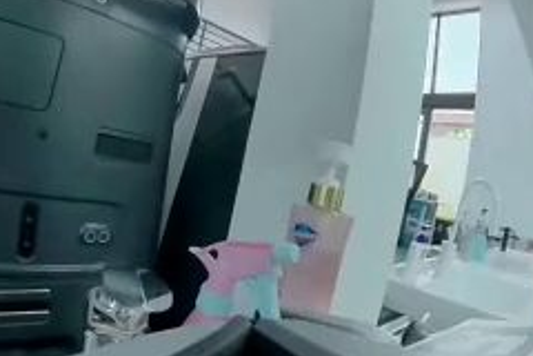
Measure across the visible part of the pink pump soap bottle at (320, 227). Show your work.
Physical span ≈ 6.5 cm
Opposite edges: (289, 222), (350, 233)
Apparent span = √((350 − 289)² + (233 − 222)²) = 62 px
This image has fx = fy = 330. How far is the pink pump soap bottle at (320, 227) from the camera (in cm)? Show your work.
Distance = focal length × physical span / apparent span = 330 × 6.5 / 62 = 34.6 cm
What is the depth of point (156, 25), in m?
0.589
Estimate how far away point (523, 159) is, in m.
4.134
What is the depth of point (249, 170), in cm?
62.5
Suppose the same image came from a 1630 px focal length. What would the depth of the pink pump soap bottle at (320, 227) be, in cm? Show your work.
Distance = focal length × physical span / apparent span = 1630 × 6.5 / 62 = 170.9 cm
